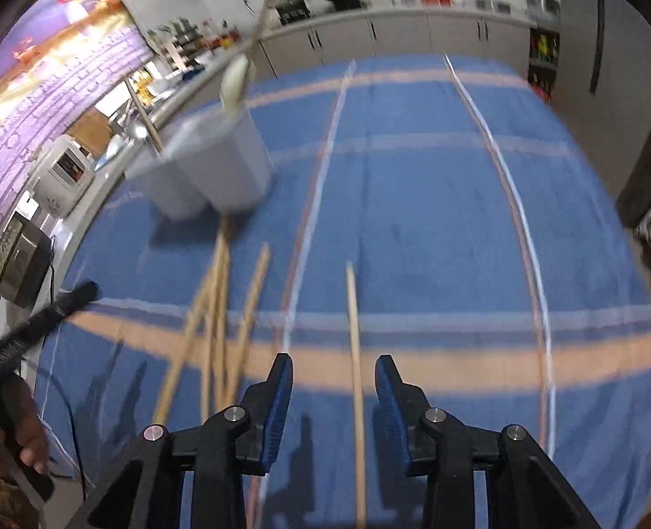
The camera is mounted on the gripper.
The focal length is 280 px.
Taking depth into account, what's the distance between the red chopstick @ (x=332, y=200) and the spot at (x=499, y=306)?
No red chopstick in this image

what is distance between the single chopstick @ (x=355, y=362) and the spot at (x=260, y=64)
2134 mm

